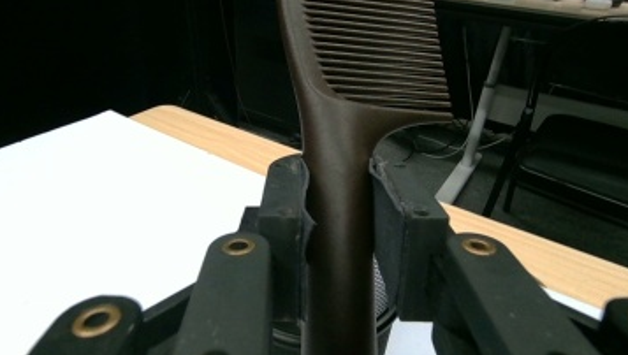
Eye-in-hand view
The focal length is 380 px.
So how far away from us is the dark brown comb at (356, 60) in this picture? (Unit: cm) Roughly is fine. I'd estimate 9 cm.
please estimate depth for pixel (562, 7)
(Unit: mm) Depth: 873 mm.
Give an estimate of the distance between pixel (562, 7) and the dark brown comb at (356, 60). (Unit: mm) Estimated: 1025 mm.
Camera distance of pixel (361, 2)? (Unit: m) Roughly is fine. I'd estimate 0.10 m.
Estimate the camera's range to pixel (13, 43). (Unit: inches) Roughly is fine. 40 in or so.
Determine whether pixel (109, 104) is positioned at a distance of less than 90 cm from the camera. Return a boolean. False
